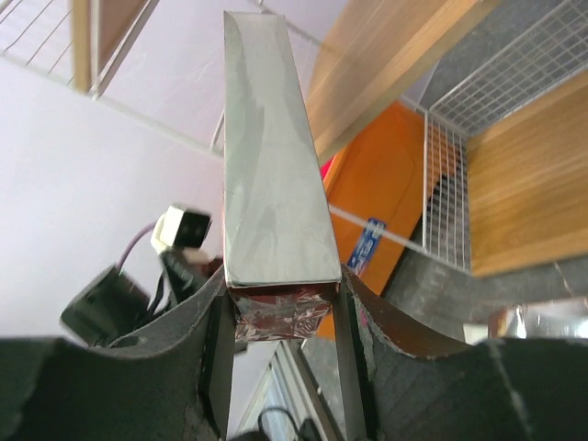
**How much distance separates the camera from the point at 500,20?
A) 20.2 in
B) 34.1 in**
A

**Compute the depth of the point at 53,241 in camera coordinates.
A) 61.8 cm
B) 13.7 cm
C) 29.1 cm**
A

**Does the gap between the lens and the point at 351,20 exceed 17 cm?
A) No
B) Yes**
B

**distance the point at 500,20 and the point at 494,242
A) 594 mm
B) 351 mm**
B

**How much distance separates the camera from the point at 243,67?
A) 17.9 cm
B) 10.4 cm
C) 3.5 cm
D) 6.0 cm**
A

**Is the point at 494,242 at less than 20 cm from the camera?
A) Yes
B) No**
B

